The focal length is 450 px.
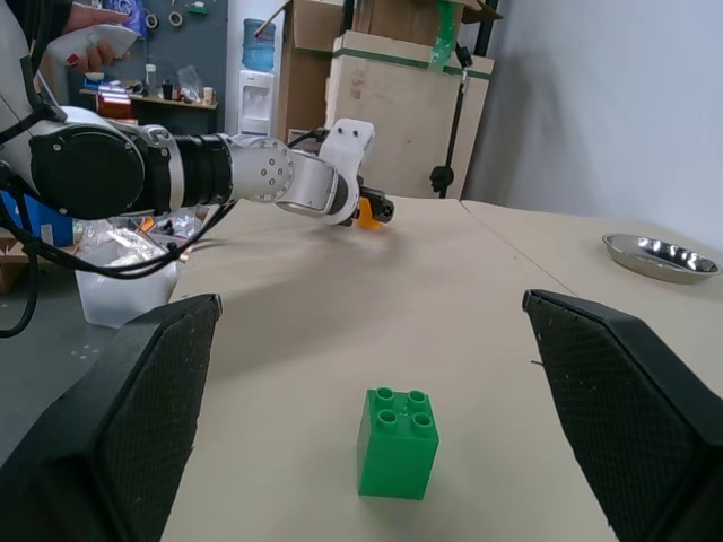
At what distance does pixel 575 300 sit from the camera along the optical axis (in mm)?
90

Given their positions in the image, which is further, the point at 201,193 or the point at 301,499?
the point at 201,193

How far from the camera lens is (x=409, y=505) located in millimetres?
219

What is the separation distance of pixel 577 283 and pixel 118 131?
0.479 metres

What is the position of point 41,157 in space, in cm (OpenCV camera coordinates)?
(-19.1, -6.9, 27.0)

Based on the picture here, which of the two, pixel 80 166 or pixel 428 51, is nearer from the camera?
pixel 80 166

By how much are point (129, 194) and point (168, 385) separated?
267mm

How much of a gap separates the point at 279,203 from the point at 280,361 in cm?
18.1

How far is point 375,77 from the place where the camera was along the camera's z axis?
1.147 meters

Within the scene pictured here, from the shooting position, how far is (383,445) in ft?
0.647

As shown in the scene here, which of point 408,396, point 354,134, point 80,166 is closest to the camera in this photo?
point 408,396

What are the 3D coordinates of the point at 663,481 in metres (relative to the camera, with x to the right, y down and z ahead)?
(0.043, 0.029, 0.061)

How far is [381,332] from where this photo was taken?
0.358 meters

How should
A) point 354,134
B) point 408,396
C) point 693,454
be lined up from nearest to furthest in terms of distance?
point 693,454, point 408,396, point 354,134

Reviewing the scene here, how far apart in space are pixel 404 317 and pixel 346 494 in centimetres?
18.5

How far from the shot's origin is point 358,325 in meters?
0.363

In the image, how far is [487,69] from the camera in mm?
1204

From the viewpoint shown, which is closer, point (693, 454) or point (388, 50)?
point (693, 454)

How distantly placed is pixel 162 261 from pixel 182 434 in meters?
0.373

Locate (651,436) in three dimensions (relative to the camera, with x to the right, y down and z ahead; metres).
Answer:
(0.043, 0.024, 0.063)

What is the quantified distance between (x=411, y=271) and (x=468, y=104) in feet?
3.008

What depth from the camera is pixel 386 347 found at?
340 millimetres

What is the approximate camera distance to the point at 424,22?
1.113m
